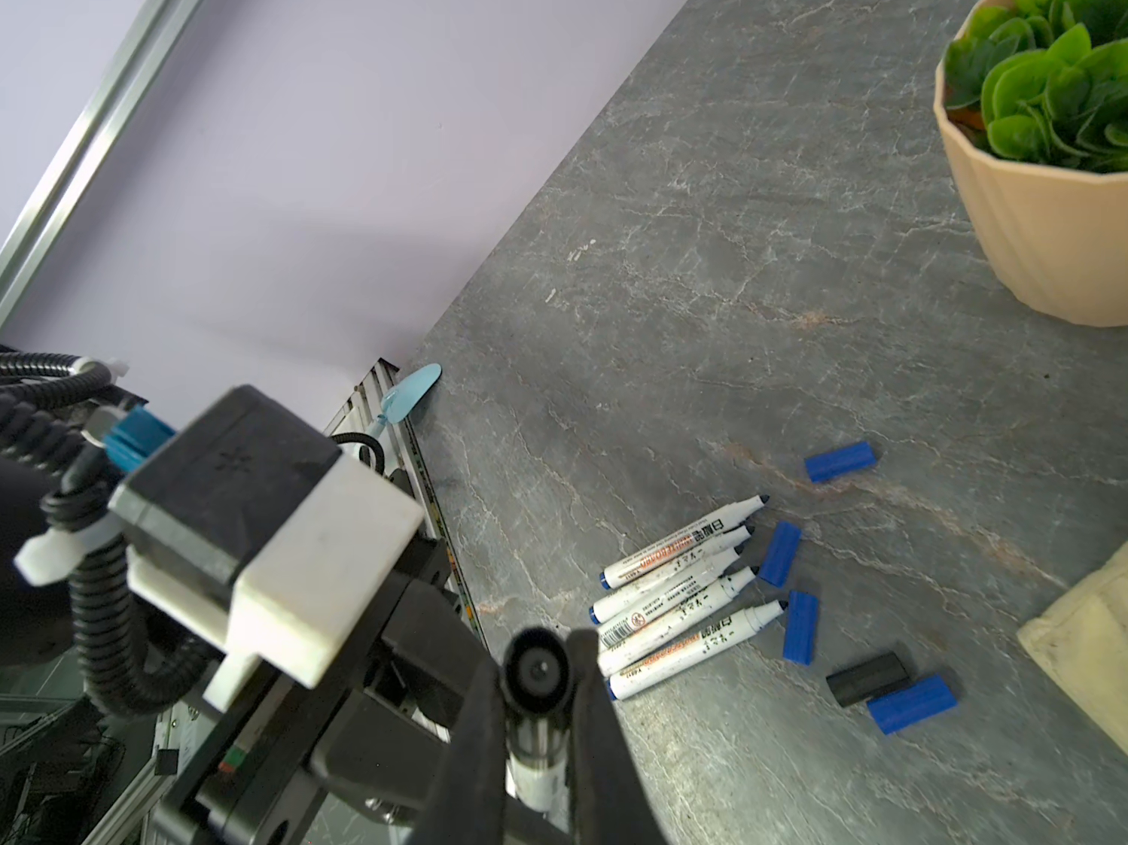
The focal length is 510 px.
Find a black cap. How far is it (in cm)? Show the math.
Pixel: (867, 678)
Edges: (833, 694), (905, 665)
Span in pixels = sqrt((905 - 833)^2 + (694 - 665)^2) = 78 px
Physical span: about 3.5 cm
Distance = focal length * physical span / span in pixels = 510 * 3.5 / 78 = 22.9 cm
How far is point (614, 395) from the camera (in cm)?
43.5
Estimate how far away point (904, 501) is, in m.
0.27
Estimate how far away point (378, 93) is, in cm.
57.0
